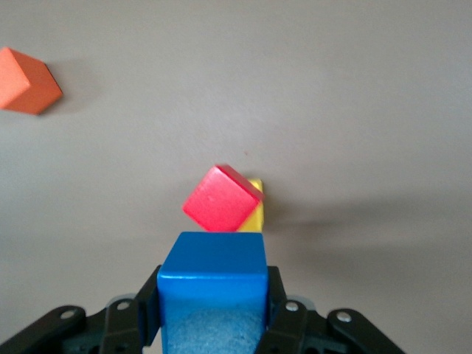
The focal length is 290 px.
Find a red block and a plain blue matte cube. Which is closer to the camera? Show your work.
Red block: at (225, 198), depth: about 21.9 cm
Plain blue matte cube: at (212, 276), depth: about 12.5 cm
Compare the depths: 12.5 < 21.9
Closer: plain blue matte cube
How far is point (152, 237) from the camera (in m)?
0.35
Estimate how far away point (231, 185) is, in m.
0.22
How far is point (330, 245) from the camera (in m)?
0.32
